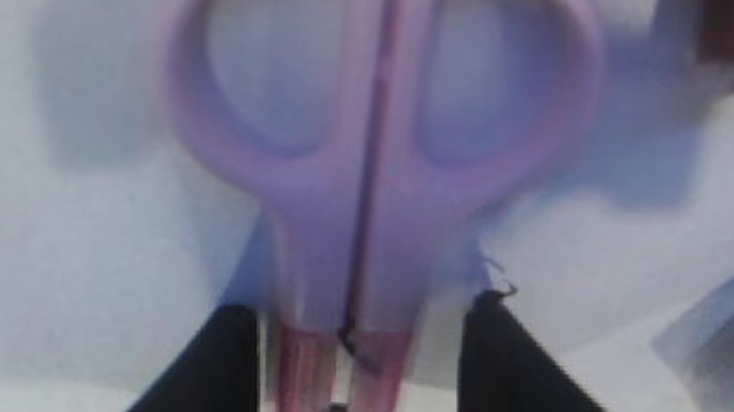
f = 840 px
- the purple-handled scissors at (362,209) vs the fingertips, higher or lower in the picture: Higher.
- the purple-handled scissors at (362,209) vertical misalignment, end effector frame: Up by 2.6 cm.
